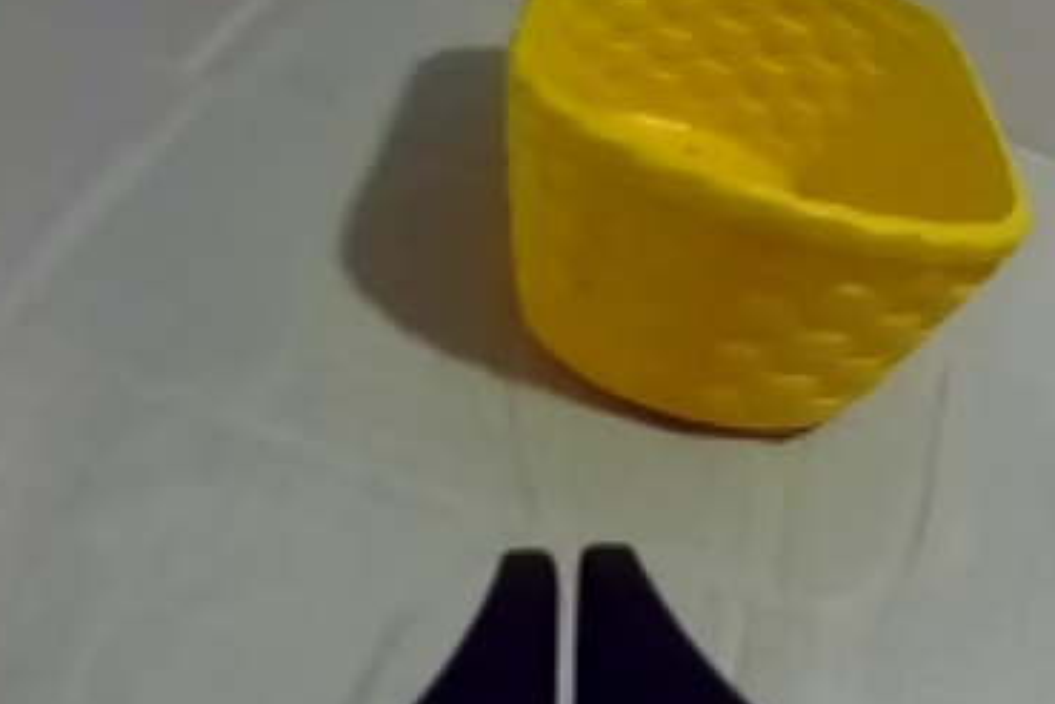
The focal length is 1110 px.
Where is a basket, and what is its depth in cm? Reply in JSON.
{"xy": [770, 207], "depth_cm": 31.7}
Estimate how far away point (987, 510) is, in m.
0.418
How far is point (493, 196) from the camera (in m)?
0.482
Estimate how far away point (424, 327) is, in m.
0.412
